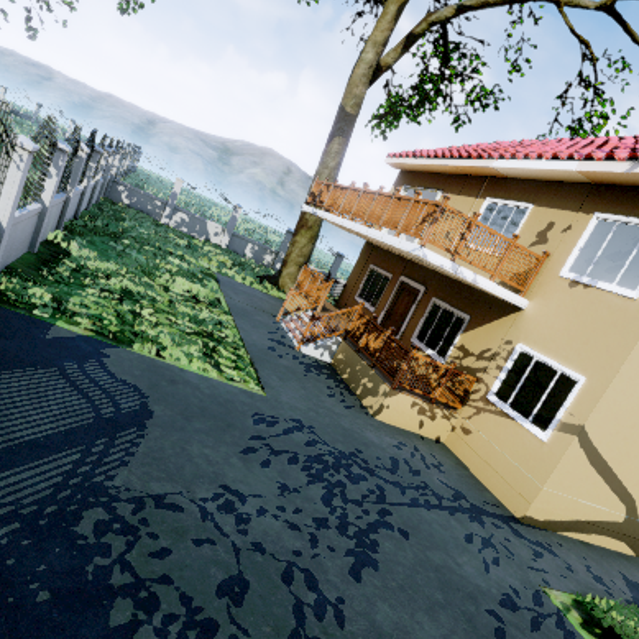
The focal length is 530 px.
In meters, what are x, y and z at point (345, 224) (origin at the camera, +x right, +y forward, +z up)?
(0.70, 15.18, 2.63)

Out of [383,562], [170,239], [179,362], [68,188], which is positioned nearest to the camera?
[383,562]

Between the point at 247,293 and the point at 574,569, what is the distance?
13978 mm

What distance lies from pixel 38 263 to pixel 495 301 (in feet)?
34.2

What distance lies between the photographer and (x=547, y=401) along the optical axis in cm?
1044

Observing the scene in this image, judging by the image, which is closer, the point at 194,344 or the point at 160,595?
the point at 160,595

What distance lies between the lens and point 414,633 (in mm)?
5238

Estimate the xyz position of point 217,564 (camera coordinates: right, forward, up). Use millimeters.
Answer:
(-990, 4849, -2370)

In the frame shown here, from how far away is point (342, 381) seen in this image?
44.9 ft

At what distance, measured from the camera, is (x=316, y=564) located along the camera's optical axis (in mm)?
5583

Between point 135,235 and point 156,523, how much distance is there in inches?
662

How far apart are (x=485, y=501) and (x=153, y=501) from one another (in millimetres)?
6985

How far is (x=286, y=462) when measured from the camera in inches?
301

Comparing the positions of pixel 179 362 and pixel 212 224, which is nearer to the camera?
pixel 179 362

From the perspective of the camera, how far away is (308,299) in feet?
63.5

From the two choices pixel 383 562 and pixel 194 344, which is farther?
pixel 194 344

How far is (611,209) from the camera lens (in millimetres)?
10958

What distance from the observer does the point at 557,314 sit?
1109cm

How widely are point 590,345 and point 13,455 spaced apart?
959cm

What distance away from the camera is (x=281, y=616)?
4577 millimetres

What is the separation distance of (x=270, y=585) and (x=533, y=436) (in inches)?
283

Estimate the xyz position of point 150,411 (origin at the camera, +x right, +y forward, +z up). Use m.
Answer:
(-2.39, 7.20, -1.31)

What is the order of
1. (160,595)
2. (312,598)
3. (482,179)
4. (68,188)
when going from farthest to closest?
1. (482,179)
2. (68,188)
3. (312,598)
4. (160,595)
